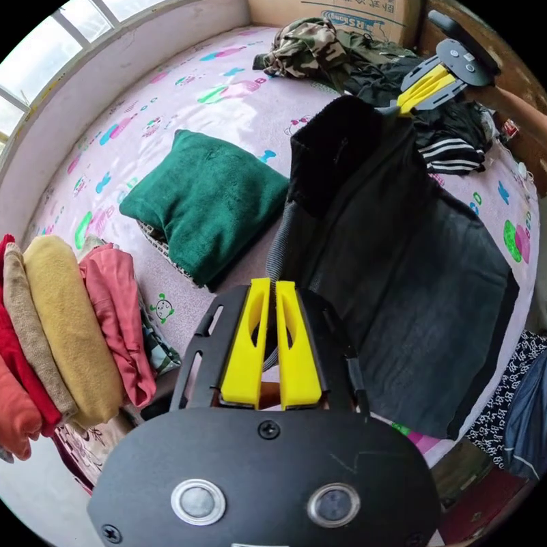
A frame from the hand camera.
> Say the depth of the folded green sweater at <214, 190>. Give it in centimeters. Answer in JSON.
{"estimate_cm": 33.6}
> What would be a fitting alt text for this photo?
Grippers with yellow fingers work over a patterned bed scattered with folded and loose clothes.
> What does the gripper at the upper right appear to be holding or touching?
A dark garment
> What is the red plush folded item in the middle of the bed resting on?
The plush folded item there is green, not red
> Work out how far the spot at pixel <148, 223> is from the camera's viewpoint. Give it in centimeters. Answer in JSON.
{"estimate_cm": 34.2}
